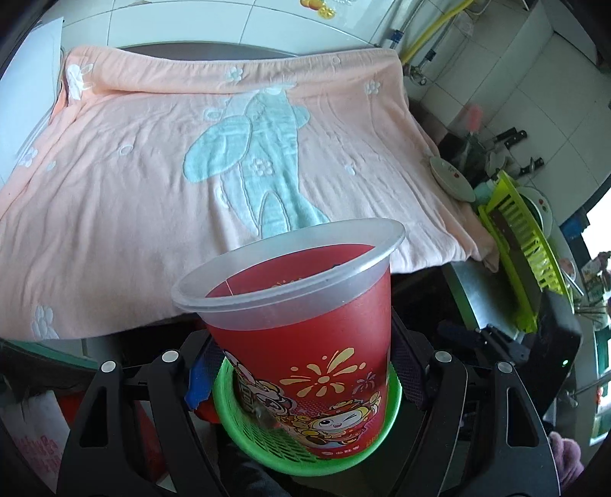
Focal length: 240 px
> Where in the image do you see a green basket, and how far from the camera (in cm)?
(x=267, y=440), 26.4 cm
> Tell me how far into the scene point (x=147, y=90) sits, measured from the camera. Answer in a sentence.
Measured from the camera, point (x=147, y=90) is 32.7 cm away.
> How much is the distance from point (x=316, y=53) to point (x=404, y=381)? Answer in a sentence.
The direct distance between point (x=316, y=53) and point (x=404, y=381) works out to 66.9 cm.
